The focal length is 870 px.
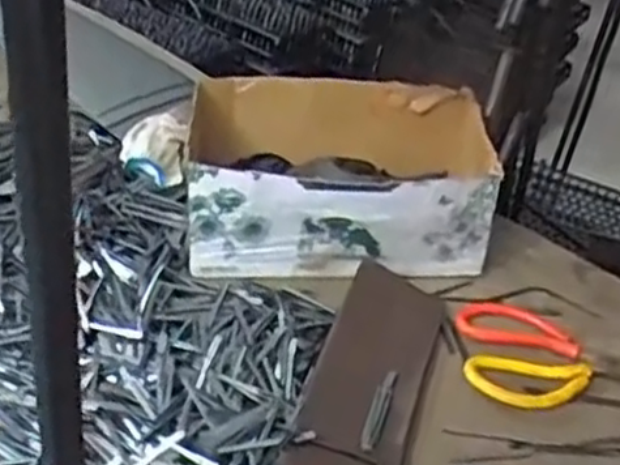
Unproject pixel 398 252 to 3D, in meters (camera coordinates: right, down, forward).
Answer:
(0.079, 0.018, 0.790)

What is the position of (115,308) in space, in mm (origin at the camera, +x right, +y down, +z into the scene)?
(-170, 67, 745)

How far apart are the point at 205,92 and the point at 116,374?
34.1cm

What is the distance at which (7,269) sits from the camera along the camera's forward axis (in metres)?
0.774

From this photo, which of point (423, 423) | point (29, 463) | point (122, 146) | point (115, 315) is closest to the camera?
point (29, 463)

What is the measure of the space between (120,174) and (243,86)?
156 mm

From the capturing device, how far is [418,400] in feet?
2.240

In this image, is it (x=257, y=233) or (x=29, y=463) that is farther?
(x=257, y=233)

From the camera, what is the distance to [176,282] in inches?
30.63

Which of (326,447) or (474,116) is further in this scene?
(474,116)

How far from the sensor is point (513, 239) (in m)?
0.852

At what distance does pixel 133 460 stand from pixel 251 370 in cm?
12.2

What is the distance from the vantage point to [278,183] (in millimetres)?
748

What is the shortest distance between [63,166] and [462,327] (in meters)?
0.623

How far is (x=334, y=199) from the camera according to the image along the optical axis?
749 millimetres

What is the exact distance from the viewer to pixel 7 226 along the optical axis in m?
0.830

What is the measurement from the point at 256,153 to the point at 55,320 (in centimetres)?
78.7

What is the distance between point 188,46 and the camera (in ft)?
4.348

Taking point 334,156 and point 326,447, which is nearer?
point 326,447

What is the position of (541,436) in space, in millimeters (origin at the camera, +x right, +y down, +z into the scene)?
(171, 152, 660)

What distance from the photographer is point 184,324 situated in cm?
71.9

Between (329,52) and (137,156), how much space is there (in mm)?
608

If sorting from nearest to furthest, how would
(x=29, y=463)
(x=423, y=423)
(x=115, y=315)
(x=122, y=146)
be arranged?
(x=29, y=463)
(x=423, y=423)
(x=115, y=315)
(x=122, y=146)
